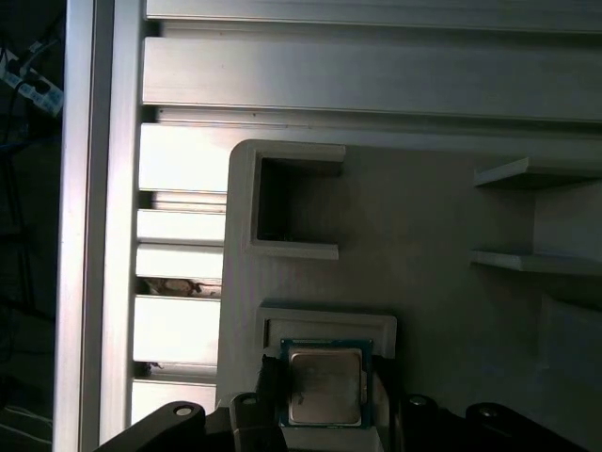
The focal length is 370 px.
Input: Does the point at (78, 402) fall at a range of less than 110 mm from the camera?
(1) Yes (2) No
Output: (2) No
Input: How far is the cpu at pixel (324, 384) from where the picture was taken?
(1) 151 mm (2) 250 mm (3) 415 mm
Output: (1) 151 mm
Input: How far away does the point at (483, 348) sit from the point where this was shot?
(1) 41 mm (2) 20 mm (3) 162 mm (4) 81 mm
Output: (3) 162 mm
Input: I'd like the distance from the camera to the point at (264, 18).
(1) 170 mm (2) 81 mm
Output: (1) 170 mm
